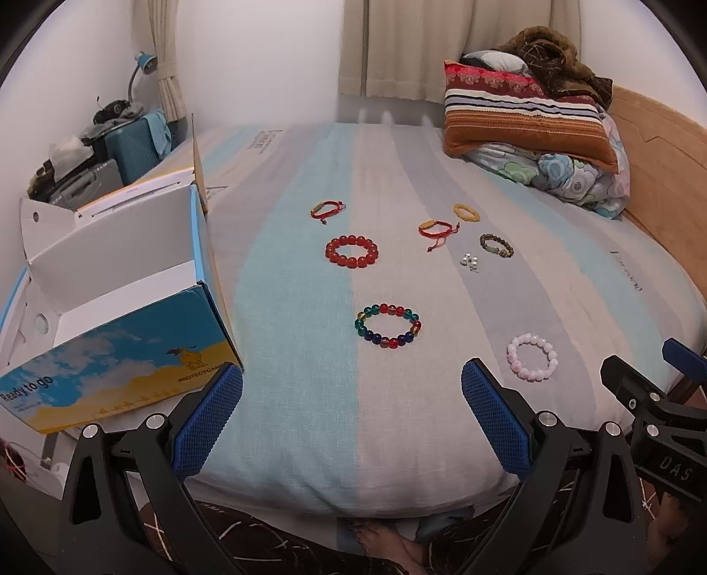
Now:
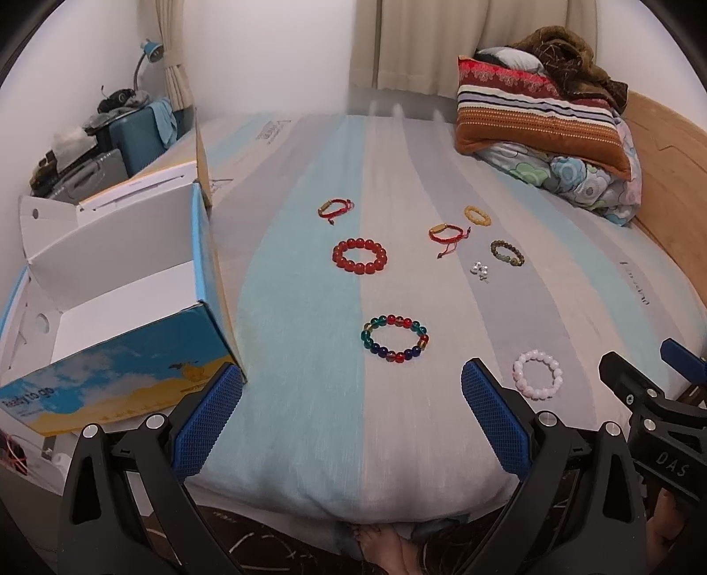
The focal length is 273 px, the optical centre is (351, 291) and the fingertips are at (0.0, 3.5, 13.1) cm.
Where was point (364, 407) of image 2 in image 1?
[358, 393]
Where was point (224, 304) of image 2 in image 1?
[221, 297]
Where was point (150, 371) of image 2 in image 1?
[148, 357]
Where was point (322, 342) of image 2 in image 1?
[315, 332]
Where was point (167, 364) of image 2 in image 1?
[165, 350]
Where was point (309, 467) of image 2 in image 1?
[303, 455]
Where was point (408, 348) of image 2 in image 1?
[401, 333]
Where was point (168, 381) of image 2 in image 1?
[166, 368]
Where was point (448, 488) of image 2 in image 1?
[448, 472]
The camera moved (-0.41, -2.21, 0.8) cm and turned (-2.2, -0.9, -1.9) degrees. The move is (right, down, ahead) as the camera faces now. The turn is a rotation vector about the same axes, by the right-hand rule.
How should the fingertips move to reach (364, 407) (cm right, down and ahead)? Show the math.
Same point in image 1: (358, 393)
Lens distortion: too large to triangulate
Depth ≈ 23.3 cm
Right of the camera ≈ 1.2 cm
Down from the camera ≈ 10.6 cm
From the fingertips = (right, down, depth) − fingertips = (1.2, 10.6, 23.3) − (0.0, 3.5, 13.1) = (1.2, 7.1, 10.2) cm
Is that point where the fingertips would close? no
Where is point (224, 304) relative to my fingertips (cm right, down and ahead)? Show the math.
Same point in image 1: (221, 297)
Lens distortion: small
With the camera's turn undone = (221, 297) rotated by (2.2, 0.9, 1.9) degrees = (226, 282)
Shift in y = 282 − 304 = -22 px
Pixels from centre = 282 − 291 = -9 px
Depth = (focal length × move down − pixels from centre × move ahead) / shift = (273 × (-2.21) − (-9) × 0.8) / (-22) = (-603.33 − (-7.2)) / (-22) = -596.13 / (-22) = 27.1 cm
Right of the camera ≈ -13.8 cm
Down from the camera ≈ 1.5 cm
From the fingertips = (right, down, depth) − fingertips = (-13.8, 1.5, 27.1) − (0.0, 3.5, 13.1) = (-13.8, -2.0, 14.0) cm
Is that point where the fingertips would close? no
